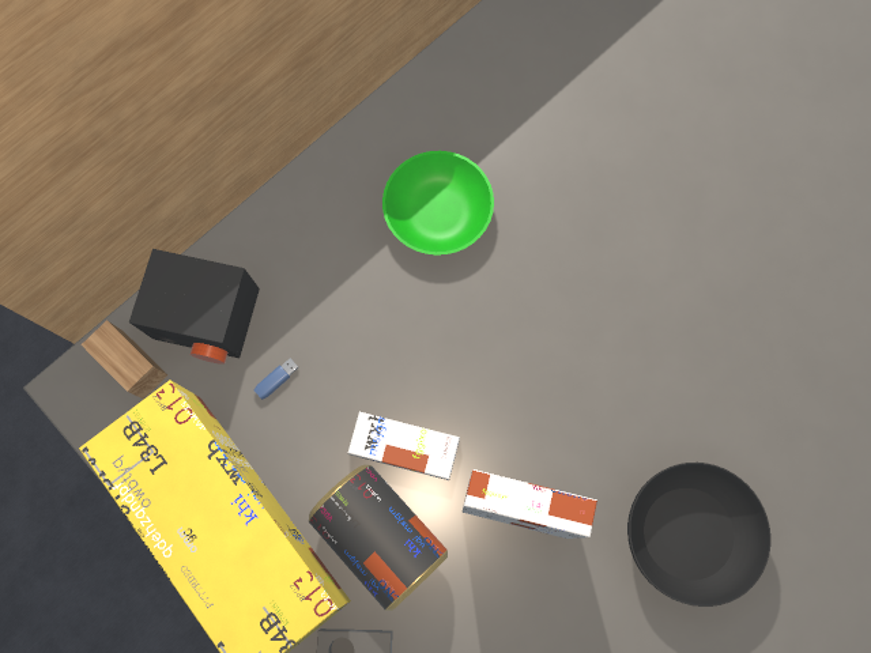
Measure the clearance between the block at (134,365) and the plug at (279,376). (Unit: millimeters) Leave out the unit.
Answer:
87
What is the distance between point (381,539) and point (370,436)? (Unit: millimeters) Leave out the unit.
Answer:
112
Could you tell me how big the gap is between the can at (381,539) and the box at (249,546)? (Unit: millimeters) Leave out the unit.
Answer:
16
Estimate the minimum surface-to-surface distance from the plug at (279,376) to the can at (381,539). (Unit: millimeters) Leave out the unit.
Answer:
116
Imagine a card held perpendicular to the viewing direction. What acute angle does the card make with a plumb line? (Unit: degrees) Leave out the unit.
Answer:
76
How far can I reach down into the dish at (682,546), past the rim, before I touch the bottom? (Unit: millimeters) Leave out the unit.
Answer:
36
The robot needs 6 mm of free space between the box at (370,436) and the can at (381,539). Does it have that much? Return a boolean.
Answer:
True
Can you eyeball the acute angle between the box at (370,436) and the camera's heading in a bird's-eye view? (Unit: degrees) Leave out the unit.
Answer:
72
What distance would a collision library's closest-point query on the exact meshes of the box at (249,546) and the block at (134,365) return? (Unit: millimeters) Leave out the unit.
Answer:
34
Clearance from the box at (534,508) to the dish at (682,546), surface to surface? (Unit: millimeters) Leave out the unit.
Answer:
46
